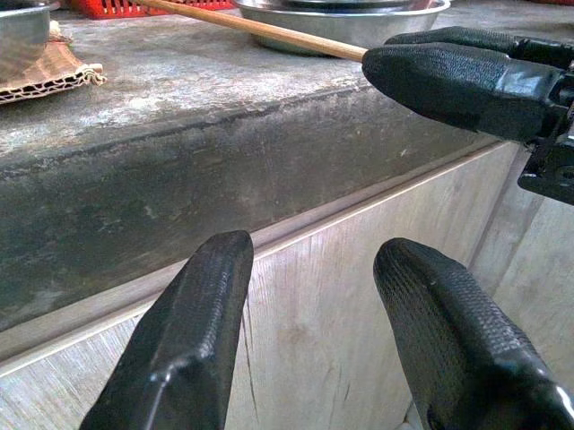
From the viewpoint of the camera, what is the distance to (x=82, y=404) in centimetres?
20.3

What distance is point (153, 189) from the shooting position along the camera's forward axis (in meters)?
0.163

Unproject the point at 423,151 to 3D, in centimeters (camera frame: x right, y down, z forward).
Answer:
(10.3, -4.8, 28.2)

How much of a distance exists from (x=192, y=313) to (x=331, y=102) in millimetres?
160

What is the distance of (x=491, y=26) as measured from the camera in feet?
1.249

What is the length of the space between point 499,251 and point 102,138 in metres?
0.501

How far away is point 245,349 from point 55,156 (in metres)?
0.192

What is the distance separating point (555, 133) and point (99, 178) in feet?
0.528

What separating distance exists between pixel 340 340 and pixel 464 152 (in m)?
0.214

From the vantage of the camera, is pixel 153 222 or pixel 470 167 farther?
pixel 470 167

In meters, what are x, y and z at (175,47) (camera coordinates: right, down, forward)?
(-0.088, -0.128, 0.279)

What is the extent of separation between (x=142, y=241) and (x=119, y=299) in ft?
0.126

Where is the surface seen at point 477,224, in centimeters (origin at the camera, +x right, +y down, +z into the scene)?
(22.3, 1.2, 43.3)

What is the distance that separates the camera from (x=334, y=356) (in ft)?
1.237

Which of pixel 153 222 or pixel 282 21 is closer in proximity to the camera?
pixel 153 222

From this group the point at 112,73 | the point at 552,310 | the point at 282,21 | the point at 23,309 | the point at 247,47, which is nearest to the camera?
the point at 23,309

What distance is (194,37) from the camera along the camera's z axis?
311 millimetres

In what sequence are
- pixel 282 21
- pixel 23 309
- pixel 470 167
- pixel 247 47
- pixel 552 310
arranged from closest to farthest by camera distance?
pixel 23 309 → pixel 282 21 → pixel 247 47 → pixel 470 167 → pixel 552 310

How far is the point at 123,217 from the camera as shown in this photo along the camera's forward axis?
161 mm

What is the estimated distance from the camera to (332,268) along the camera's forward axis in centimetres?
28.6

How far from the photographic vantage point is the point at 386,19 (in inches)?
9.23

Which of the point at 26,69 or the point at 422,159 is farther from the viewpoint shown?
the point at 422,159

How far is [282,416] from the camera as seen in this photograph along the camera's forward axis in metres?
0.374
